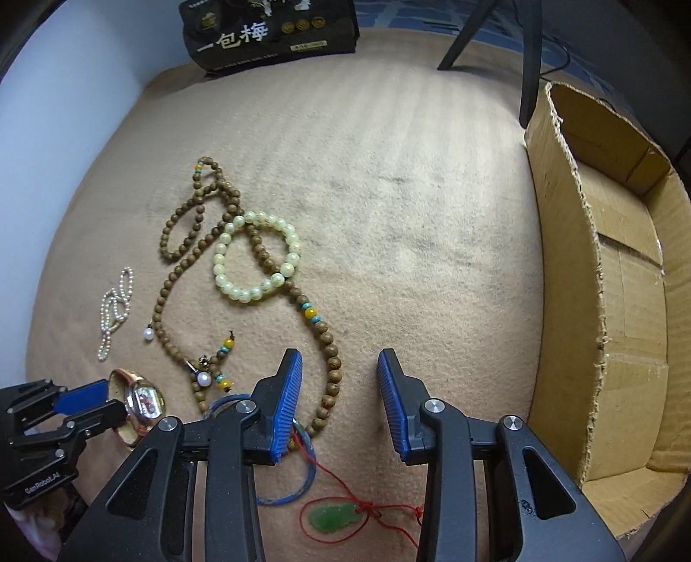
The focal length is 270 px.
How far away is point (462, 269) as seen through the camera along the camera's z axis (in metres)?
0.134

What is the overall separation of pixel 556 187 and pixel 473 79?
0.642ft

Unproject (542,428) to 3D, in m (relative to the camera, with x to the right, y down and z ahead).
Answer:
(0.094, 0.066, 0.083)

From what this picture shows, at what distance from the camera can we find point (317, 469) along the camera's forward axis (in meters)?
0.113

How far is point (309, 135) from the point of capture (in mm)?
188

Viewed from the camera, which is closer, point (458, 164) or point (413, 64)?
point (458, 164)

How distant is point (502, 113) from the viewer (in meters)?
0.172

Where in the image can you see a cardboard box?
(605, 303)

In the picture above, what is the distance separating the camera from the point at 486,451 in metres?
0.063

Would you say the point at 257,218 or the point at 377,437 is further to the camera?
the point at 257,218

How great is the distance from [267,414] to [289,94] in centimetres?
27.8

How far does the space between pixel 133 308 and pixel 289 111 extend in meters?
0.220

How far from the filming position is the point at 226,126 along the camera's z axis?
8.53 inches

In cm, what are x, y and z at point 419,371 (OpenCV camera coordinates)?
(3.9, 4.1, 12.1)

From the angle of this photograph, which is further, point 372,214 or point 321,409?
point 372,214

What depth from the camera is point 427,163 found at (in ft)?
0.527

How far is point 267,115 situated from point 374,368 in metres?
0.236

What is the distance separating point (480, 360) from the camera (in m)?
0.117
